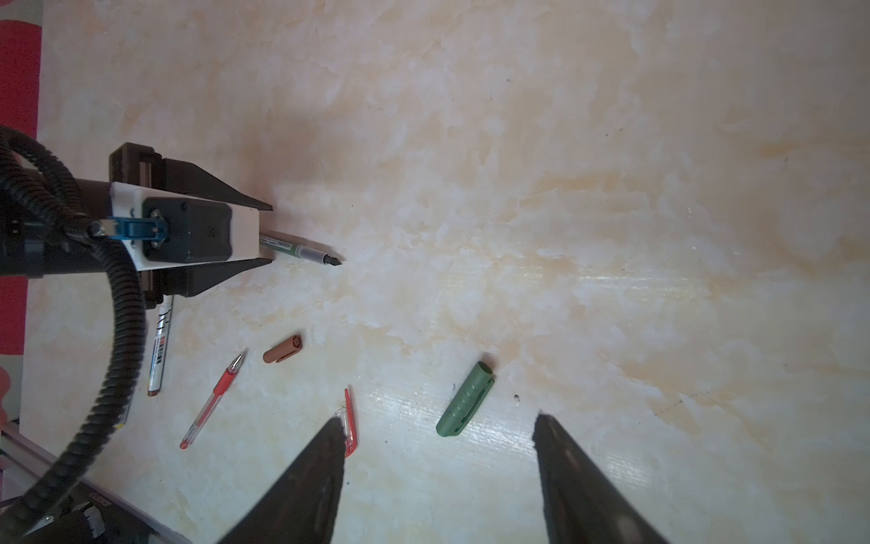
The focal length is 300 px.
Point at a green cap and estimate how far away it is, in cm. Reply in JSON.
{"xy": [478, 382], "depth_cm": 20.8}
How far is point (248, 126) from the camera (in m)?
0.311
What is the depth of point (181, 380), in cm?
34.2
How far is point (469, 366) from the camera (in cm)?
22.3
